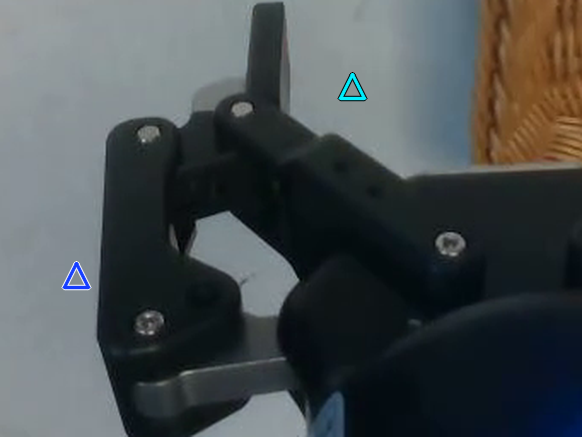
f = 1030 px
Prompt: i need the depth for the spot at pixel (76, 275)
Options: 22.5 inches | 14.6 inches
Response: 22.5 inches

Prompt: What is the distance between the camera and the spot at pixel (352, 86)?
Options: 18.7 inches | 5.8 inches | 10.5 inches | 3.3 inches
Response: 18.7 inches

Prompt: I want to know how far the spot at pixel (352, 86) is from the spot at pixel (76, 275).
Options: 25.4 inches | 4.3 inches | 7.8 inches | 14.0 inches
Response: 7.8 inches

